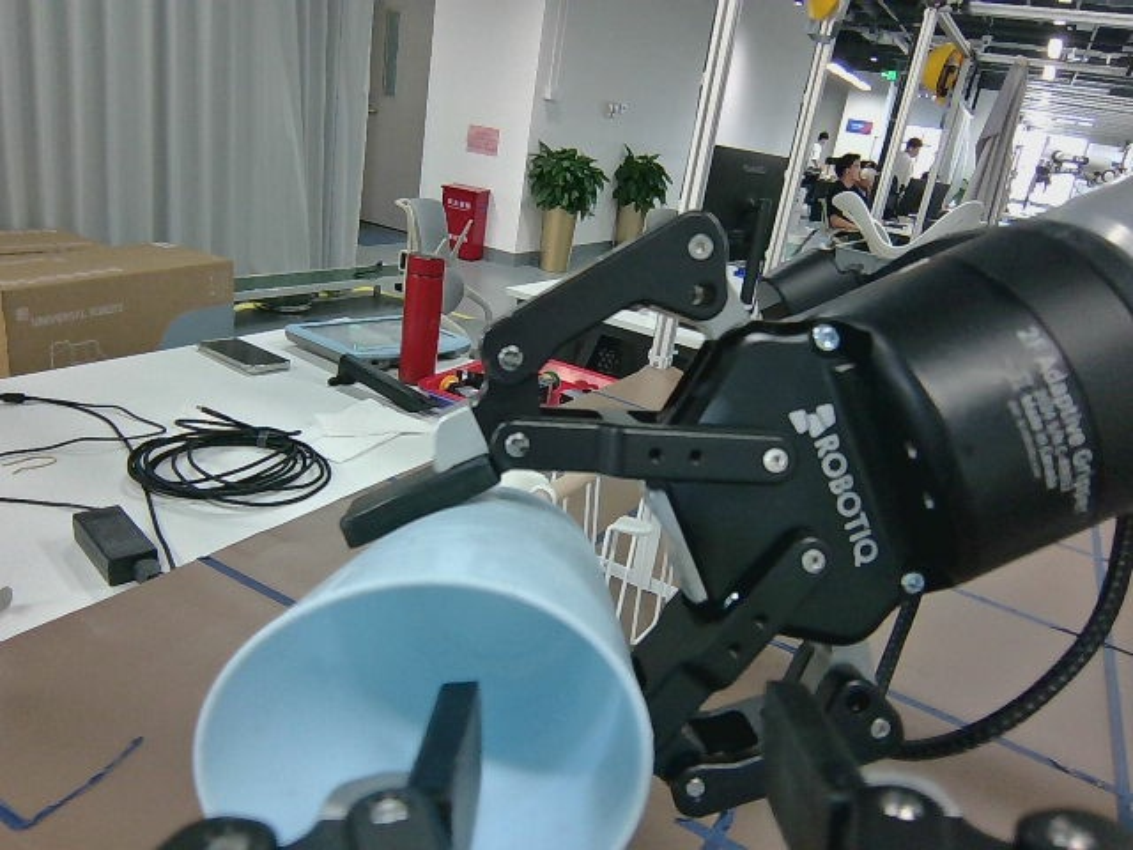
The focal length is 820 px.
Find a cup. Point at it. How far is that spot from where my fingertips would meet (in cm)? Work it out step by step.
Where the fingertips would meet: pixel (634, 723), depth ~ 16.0 cm
Cup: pixel (501, 549), depth ~ 15.4 cm
Ahead = object depth - fingertip depth = 15.4 - 16.0 = -0.6 cm
Right of the fingertips ~ -2.5 cm
Down from the fingertips ~ -3.5 cm
Distance = sqrt(ahead**2 + right**2 + down**2) = sqrt((-0.6)**2 + (-2.5)**2 + (-3.5)**2) = 4.3 cm
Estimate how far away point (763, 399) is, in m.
0.185
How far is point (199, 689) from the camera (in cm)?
56.4
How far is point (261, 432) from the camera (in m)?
1.105
